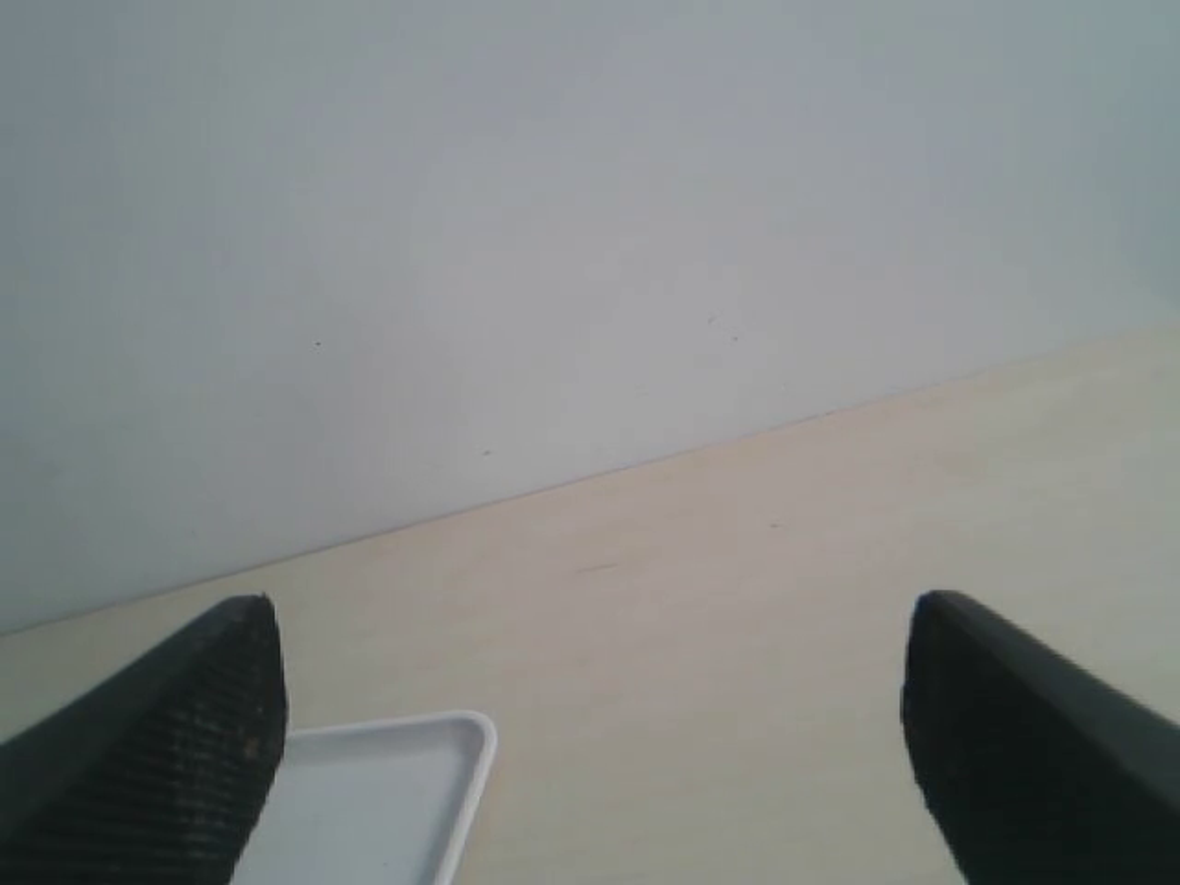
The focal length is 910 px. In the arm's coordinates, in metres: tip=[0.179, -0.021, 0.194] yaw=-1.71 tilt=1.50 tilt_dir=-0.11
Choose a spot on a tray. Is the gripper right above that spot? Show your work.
Tray: pixel (386, 802)
Where the gripper would land: below the image
Offset right in the image ≈ -0.171 m
Offset up in the image ≈ 0.230 m
Image right, in the arm's axes = (cos(yaw), sin(yaw)) = (cos(-1.71), sin(-1.71)) = (-0.139, -0.990)
Image up, in the arm's axes = (-sin(yaw), cos(yaw)) = (0.990, -0.139)
Move = offset right * image right + offset up * image up = -0.171 * (-0.139, -0.990) + 0.230 * (0.990, -0.139) = (0.251, 0.137) m
Target = tip + move = (0.179, -0.021) + (0.251, 0.137) = (0.430, 0.116) m
Distance to move = sqrt(0.251^2 + 0.137^2) = 0.286 m
Lined up (within 0.02 m)? 0.286 >= 0.02, so no
